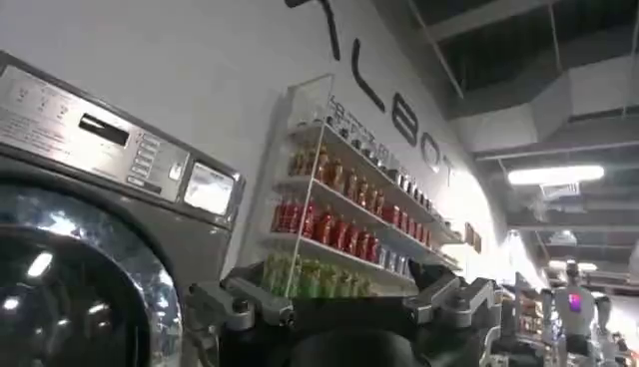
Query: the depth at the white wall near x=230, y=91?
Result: 1849 mm
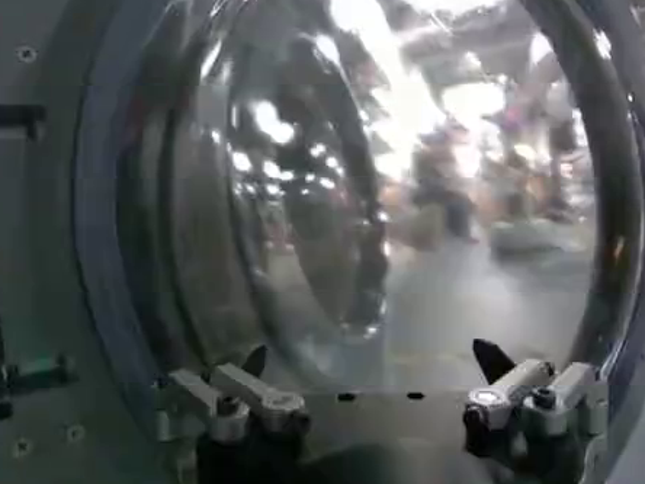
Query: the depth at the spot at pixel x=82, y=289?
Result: 183 mm
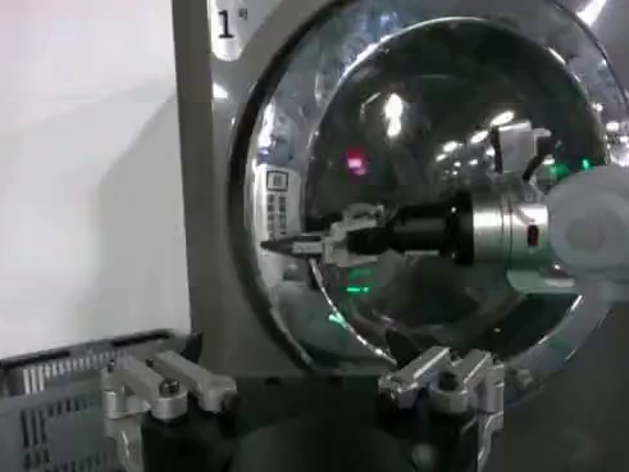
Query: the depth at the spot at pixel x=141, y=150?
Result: 1146 mm
